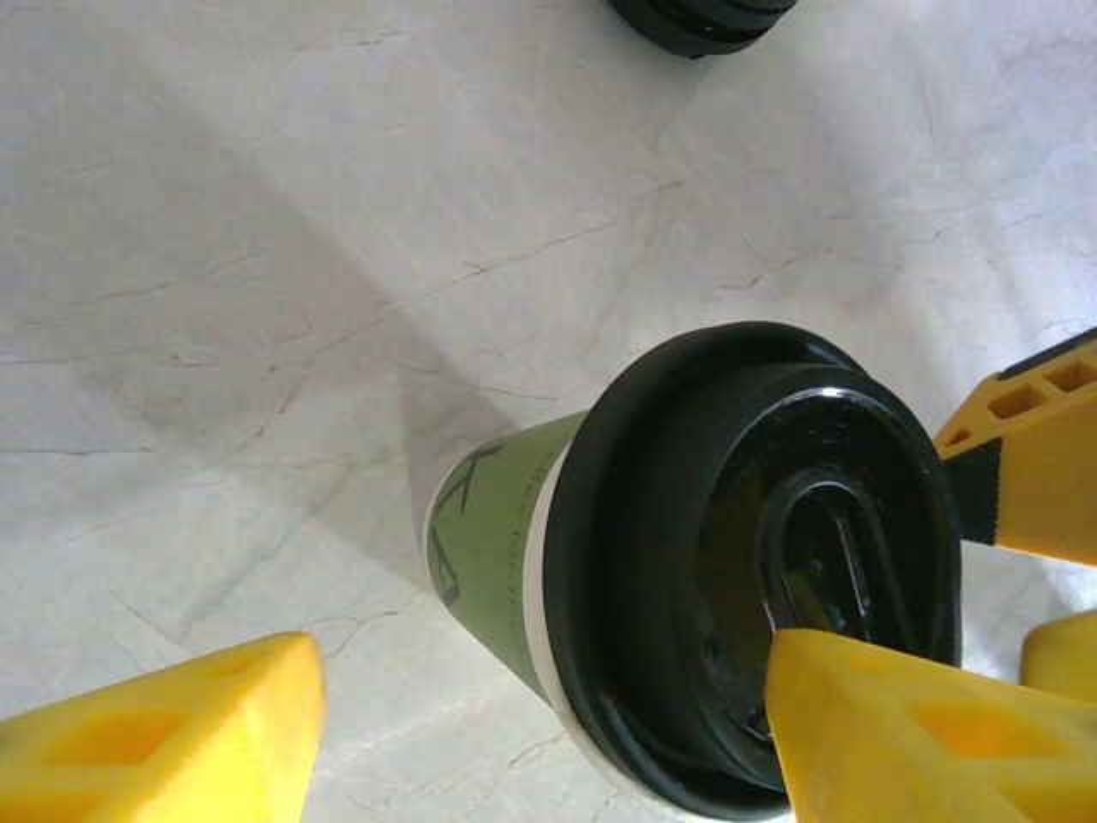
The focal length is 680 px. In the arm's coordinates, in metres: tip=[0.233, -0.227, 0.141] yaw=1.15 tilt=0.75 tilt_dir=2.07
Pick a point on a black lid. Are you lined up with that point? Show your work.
Black lid: at (755, 585)
Going straight down, the gripper lands at: (339, 578)
Gap right in the picture ≈ 0.039 m
Gap up in the picture ≈ 0.009 m
Picture right, in the arm's axes = (cos(yaw), sin(yaw)) = (cos(1.15), sin(1.15)) = (0.408, 0.913)
Picture up, in the arm's axes = (-sin(yaw), cos(yaw)) = (-0.913, 0.408)
Move = gap right * picture right + gap up * picture up = 0.039 * (0.408, 0.913) + 0.009 * (-0.913, 0.408) = (0.008, 0.039) m
Target = tip + move = (0.233, -0.227) + (0.008, 0.039) = (0.241, -0.188) m
Length of the move = sqrt(0.008^2 + 0.039^2) = 0.040 m
Lined up (within 0.02 m)? 0.040 >= 0.02, so no
